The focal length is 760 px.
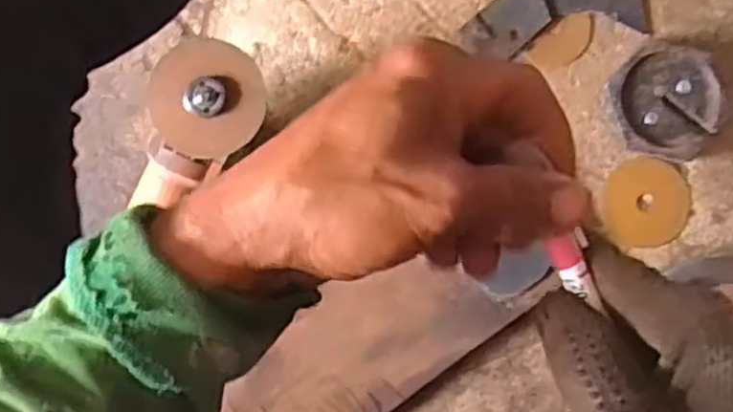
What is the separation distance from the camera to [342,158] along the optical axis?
8.98 inches

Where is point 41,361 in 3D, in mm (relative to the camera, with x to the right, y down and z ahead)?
(-95, 46, 228)

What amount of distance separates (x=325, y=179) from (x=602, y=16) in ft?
1.635

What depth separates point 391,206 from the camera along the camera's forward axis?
0.742ft

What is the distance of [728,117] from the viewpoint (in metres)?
0.633

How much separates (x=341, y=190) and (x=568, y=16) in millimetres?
487

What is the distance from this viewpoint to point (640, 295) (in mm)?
266

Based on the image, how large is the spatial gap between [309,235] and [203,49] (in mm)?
384

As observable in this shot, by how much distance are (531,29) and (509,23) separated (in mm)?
20

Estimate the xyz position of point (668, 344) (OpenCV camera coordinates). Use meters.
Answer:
(0.104, 0.048, 0.257)

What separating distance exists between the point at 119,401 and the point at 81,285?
3.7 cm

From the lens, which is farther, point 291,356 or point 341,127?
point 291,356

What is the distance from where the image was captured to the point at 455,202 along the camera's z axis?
229 millimetres

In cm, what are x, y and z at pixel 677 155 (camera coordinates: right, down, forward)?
(26.4, -4.3, 63.3)

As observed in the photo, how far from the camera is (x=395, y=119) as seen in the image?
0.233 meters

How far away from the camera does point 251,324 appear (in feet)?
0.812

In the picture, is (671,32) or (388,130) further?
(671,32)

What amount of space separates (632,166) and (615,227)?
0.055 metres

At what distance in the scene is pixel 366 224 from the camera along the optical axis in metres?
0.227

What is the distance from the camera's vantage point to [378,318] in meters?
0.629

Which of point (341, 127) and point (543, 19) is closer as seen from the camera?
point (341, 127)
